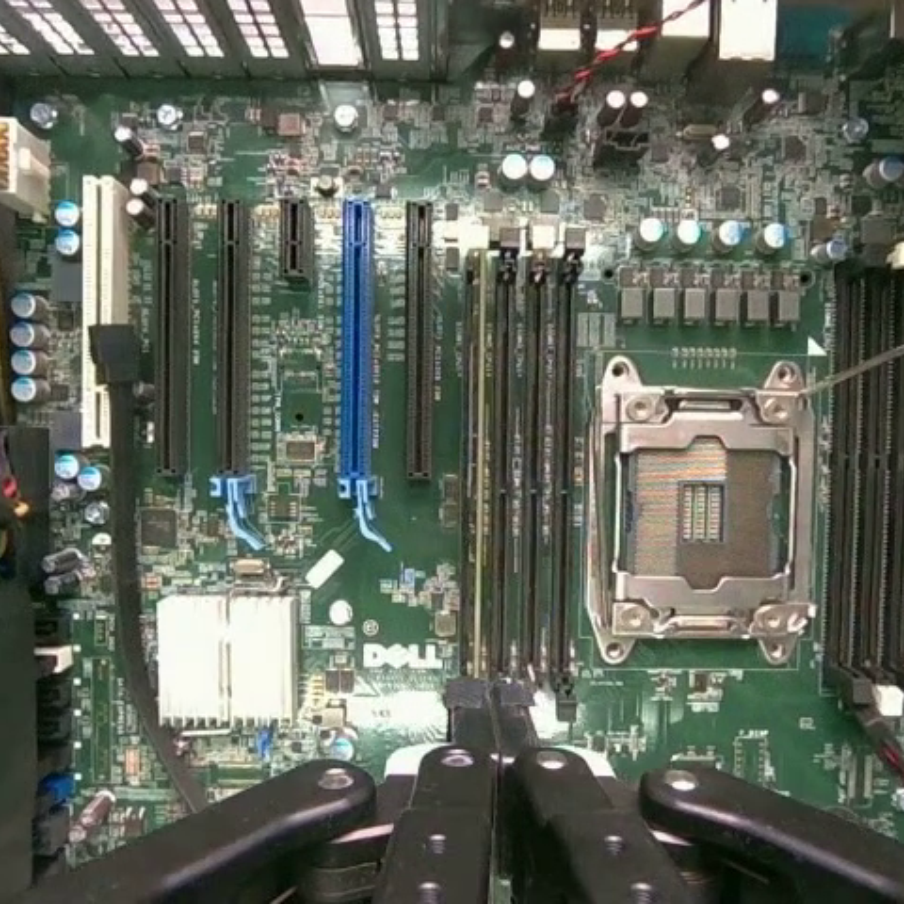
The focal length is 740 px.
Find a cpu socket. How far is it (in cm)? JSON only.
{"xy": [699, 507], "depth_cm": 25.0}
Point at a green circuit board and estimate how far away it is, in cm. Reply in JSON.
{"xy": [695, 701], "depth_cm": 25.4}
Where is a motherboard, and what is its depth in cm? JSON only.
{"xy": [541, 503], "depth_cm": 24.9}
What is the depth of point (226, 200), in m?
0.237
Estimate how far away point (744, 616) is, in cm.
24.9
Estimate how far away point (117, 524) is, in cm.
23.9
